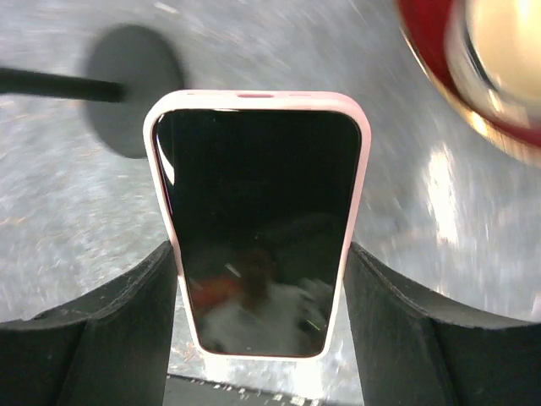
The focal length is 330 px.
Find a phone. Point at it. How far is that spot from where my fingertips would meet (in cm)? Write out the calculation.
Where the fingertips would meet: pixel (264, 250), depth ≈ 14.9 cm
Phone: pixel (258, 171), depth ≈ 11.3 cm
Forward = object depth - fingertip depth = 11.3 - 14.9 = -3.6 cm
Right of the fingertips ≈ -0.2 cm
Down from the fingertips ≈ -3.2 cm
Total distance = sqrt(forward^2 + right^2 + down^2) = sqrt((-3.6)^2 + (-0.2)^2 + (-3.2)^2) = 4.8 cm
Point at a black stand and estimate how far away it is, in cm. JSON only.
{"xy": [132, 69], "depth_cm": 28.1}
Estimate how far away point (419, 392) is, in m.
0.076
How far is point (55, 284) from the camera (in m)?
0.396
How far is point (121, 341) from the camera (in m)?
0.083
